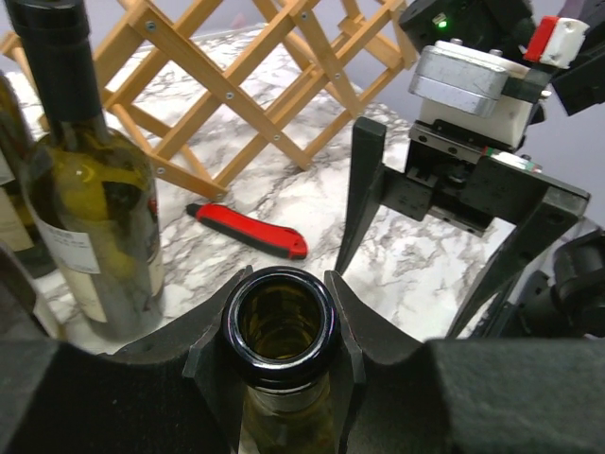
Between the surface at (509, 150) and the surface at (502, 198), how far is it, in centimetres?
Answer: 3.0 cm
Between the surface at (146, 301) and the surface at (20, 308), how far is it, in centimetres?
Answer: 9.0 cm
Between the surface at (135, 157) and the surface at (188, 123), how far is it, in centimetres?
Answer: 15.6 cm
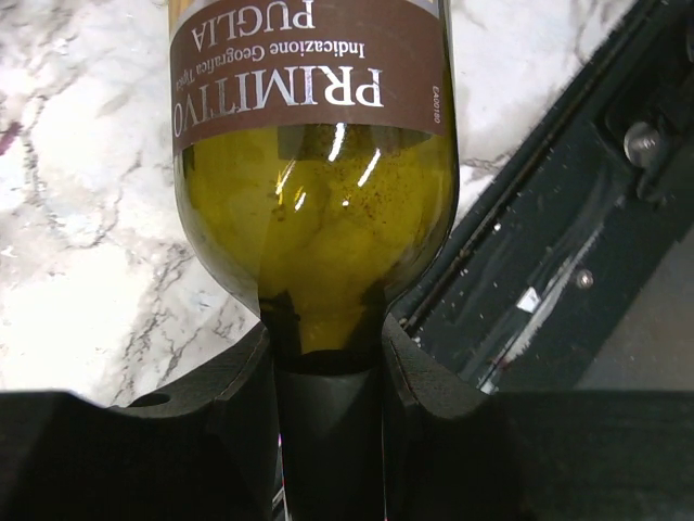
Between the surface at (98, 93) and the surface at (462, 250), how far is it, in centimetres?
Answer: 21.8 cm
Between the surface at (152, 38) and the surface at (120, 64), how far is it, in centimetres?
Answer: 2.0 cm
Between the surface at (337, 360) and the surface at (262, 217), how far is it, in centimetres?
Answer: 4.1 cm
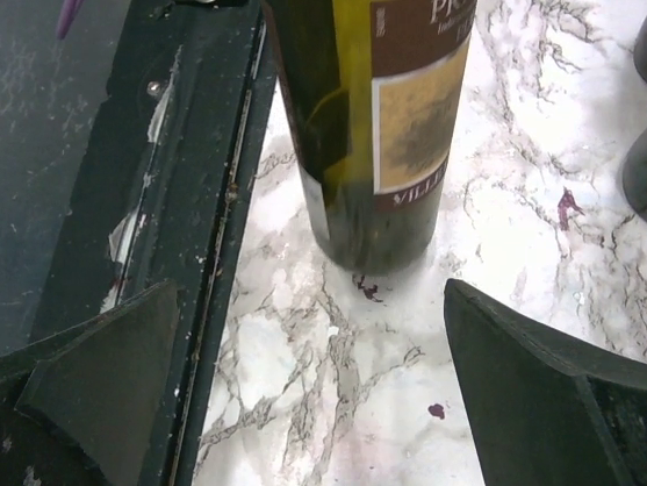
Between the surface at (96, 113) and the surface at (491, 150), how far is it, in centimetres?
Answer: 31.3 cm
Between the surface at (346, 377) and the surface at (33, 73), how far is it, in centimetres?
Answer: 38.3 cm
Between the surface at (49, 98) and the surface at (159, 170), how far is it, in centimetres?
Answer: 14.0 cm
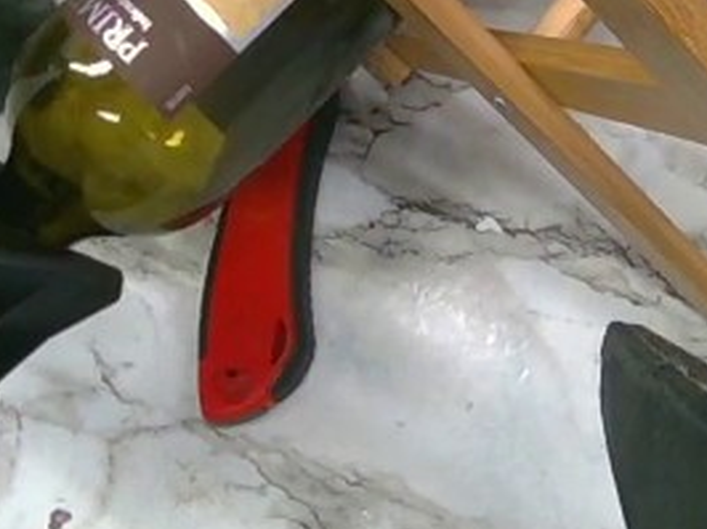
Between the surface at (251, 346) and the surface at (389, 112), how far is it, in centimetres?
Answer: 10.1 cm
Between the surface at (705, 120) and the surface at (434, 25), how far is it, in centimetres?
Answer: 9.3 cm
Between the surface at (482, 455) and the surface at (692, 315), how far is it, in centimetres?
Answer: 8.2 cm
